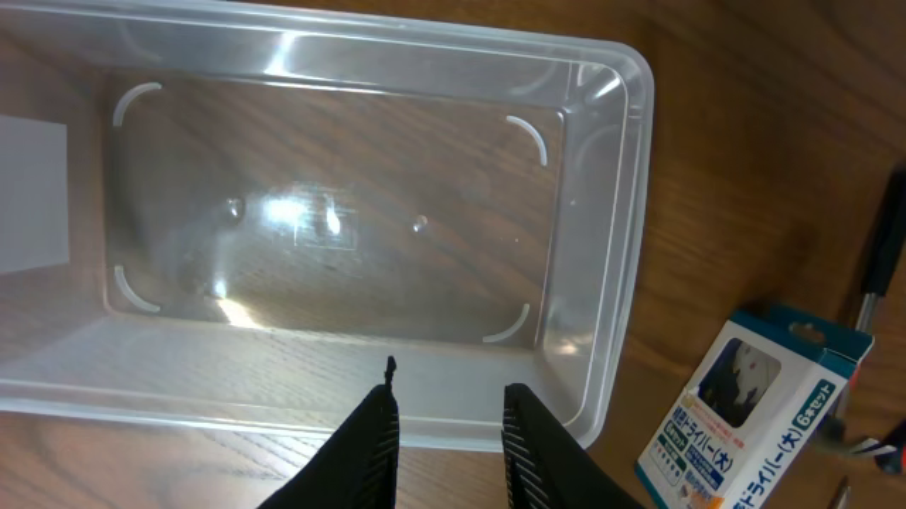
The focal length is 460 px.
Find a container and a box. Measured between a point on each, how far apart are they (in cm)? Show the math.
Container: at (322, 191), depth ~ 29.3 cm
Box: at (782, 361), depth ~ 24.9 cm
Gap in the image plane ~ 28.1 cm
Depth gap = 29.3 - 24.9 = 4.4 cm
Total distance = sqrt(gap in the image plane**2 + depth gap**2) = sqrt(28.1**2 + 4.4**2) = 28.4 cm
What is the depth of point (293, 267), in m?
0.300
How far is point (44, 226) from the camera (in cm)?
29.3
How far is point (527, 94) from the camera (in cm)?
28.3
